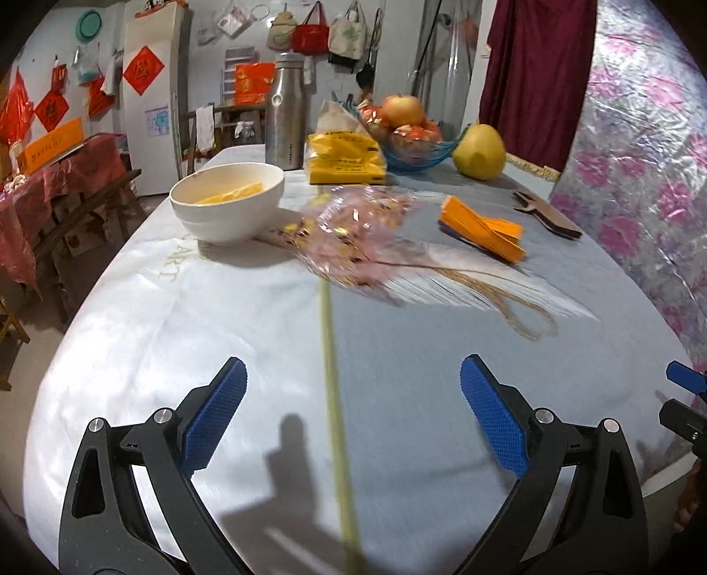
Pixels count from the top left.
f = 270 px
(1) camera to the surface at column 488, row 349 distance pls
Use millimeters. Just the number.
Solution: 180
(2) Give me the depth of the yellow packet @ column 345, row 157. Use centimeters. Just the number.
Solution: 38.6
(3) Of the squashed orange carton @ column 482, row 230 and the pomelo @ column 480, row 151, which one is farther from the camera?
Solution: pomelo
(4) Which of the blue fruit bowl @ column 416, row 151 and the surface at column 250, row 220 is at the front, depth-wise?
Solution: surface at column 250, row 220
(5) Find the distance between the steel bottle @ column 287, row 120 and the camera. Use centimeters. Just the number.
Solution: 37.9
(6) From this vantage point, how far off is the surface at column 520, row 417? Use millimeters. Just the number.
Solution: 66
